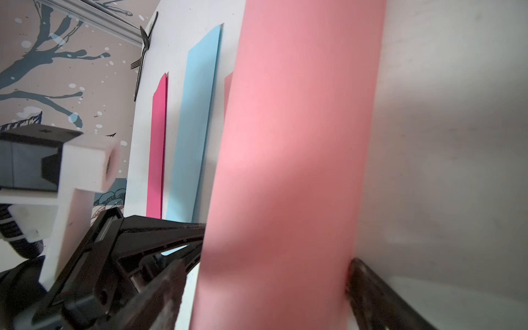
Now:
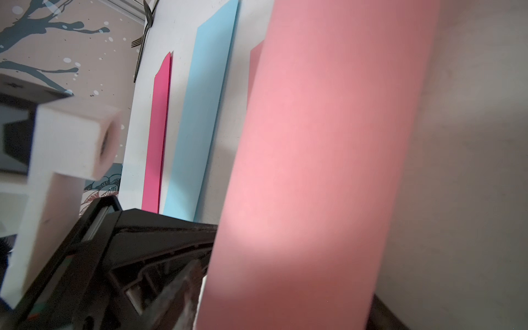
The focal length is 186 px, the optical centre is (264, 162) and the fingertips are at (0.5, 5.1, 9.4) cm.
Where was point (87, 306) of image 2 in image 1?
[102, 284]
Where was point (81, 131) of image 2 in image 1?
[92, 158]
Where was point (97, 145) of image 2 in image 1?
[103, 166]
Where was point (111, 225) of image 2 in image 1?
[116, 229]
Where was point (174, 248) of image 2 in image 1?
[167, 242]
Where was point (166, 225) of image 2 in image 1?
[160, 225]
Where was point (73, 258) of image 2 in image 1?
[88, 253]
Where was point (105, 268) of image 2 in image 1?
[113, 259]
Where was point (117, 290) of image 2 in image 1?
[123, 276]
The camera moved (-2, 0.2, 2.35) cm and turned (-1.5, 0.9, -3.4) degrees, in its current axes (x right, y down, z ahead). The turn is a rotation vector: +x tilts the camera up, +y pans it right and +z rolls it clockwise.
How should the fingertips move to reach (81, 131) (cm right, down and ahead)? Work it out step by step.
Same point in image 1: (92, 158)
Lens distortion: small, but non-square pixels can throw off triangulation
Estimated depth ≈ 7.5 cm
Right of the camera = (x - centre x) × depth / focal length = (81 - 264) × 7.5 / 186 = -7.4 cm
Down from the camera = (y - centre y) × depth / focal length = (131 - 162) × 7.5 / 186 = -1.2 cm
Offset = (right, down, depth) - fingertips = (-7.4, -1.2, 7.5) - (0.5, 5.1, 9.4) = (-7.9, -6.3, -1.9) cm
Is that point where the fingertips would close? no
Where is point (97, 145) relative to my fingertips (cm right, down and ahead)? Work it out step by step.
Same point in image 1: (103, 166)
Lens distortion: small
Corrected for the turn = (103, 166) rotated by (1.5, -0.9, 3.4) degrees = (98, 151)
Parallax in y = 151 - 145 = 6 px, too small to triangulate
Estimated depth ≈ 7.9 cm
Right of the camera = (x - centre x) × depth / focal length = (97 - 264) × 7.9 / 186 = -7.1 cm
Down from the camera = (y - centre y) × depth / focal length = (145 - 162) × 7.9 / 186 = -0.7 cm
Offset = (right, down, depth) - fingertips = (-7.1, -0.7, 7.9) - (0.5, 5.1, 9.4) = (-7.6, -5.8, -1.5) cm
Is that point where the fingertips would close? no
